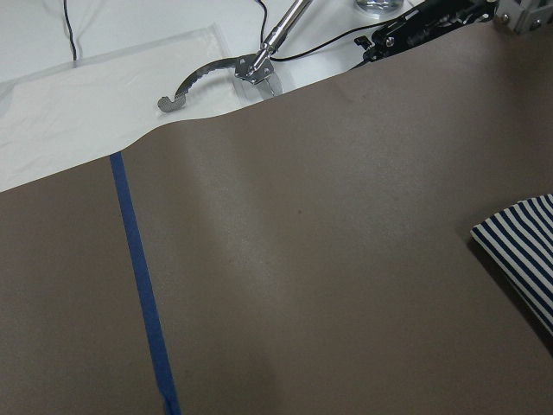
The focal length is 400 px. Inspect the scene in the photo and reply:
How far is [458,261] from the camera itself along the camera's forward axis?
0.872 feet

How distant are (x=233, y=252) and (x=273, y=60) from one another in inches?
13.31

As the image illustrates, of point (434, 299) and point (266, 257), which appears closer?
point (434, 299)

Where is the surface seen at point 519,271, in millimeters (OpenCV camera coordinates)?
(151, 39, 250)

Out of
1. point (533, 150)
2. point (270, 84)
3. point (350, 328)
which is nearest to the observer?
point (350, 328)

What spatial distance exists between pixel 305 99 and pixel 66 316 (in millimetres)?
250

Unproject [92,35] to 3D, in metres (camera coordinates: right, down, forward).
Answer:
(-0.274, -0.258, 0.594)

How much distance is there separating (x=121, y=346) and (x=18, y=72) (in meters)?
0.493

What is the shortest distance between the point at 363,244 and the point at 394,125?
0.361 feet

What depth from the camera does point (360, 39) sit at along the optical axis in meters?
0.475

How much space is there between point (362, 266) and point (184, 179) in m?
0.153

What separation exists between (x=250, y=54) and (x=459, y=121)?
28.3 cm

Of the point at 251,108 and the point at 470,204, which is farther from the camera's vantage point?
the point at 251,108

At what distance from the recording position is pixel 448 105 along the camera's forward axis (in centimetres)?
33.2

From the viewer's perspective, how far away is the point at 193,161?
32.7 cm

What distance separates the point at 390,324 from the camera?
0.250 metres

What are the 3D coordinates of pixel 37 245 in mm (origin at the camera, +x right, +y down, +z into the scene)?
(-181, 27, 303)

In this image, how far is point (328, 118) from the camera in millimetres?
337

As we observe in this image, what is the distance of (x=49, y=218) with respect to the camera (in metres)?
0.314

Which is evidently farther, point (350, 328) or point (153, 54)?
point (153, 54)

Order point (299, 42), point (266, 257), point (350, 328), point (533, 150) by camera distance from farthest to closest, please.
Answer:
point (299, 42), point (533, 150), point (266, 257), point (350, 328)

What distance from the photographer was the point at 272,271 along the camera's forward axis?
275 mm

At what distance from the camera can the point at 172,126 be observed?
342mm
